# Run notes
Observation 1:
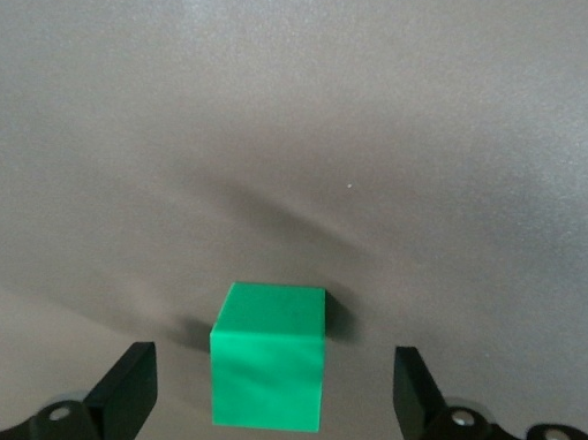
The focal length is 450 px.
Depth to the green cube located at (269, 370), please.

5.2 inches

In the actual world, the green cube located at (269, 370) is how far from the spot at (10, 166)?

4.3 inches

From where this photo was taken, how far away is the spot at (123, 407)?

5.1 inches

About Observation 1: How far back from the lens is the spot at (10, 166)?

6.0 inches

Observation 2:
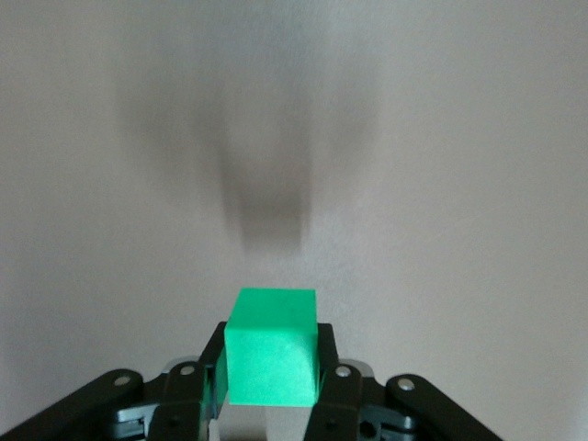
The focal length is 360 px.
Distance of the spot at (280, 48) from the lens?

7.6 inches

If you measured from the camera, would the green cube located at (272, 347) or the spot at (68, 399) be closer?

the spot at (68, 399)

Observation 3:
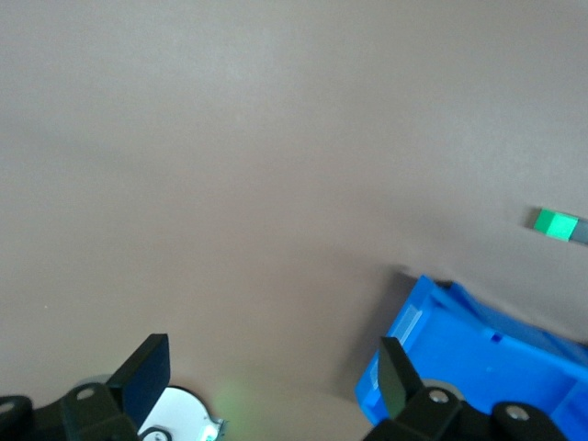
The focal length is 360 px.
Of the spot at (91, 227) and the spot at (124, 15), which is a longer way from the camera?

the spot at (91, 227)

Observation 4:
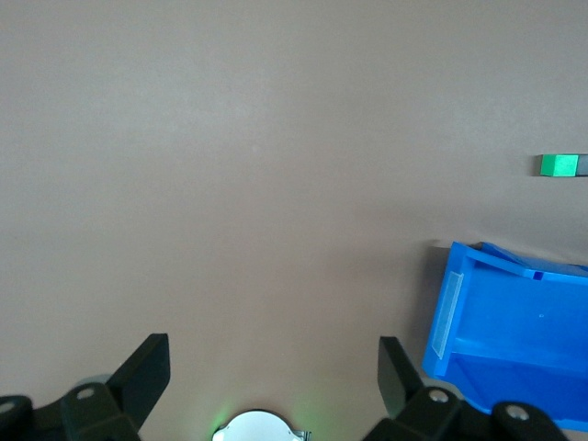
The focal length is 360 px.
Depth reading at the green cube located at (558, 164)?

22.8 inches

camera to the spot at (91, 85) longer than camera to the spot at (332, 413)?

no

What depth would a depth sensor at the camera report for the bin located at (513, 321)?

25.5 inches

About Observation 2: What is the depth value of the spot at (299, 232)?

8.8 inches

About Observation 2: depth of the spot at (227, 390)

5.7 inches

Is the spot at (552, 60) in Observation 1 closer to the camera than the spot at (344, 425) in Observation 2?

no

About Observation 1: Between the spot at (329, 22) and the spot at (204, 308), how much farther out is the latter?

1.3 inches

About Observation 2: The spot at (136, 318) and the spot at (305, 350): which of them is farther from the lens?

the spot at (136, 318)

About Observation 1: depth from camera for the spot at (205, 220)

6.0 inches

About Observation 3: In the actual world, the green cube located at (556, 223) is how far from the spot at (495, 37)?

11.3 inches

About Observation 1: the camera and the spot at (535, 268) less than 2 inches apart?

no

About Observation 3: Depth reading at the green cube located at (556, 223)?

21.1 inches

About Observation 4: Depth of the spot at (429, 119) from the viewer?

23.6 inches

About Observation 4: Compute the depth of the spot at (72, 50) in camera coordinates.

23.6 inches

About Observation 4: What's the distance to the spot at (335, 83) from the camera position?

23.4 inches

